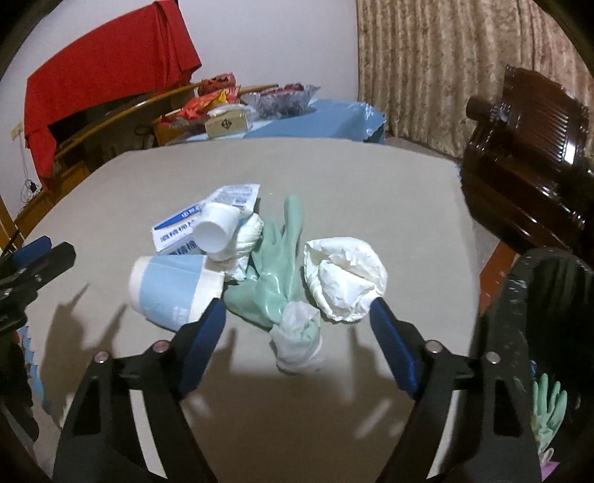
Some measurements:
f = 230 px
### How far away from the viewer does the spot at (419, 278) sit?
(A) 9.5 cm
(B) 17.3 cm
B

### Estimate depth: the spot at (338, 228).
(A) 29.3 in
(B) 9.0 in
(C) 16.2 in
B

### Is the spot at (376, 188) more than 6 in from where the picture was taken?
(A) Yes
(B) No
A

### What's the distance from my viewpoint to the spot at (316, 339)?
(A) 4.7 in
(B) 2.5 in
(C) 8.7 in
A

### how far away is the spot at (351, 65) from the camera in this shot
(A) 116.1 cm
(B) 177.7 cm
B

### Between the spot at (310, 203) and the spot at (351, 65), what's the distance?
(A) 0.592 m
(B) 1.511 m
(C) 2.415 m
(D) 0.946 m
C

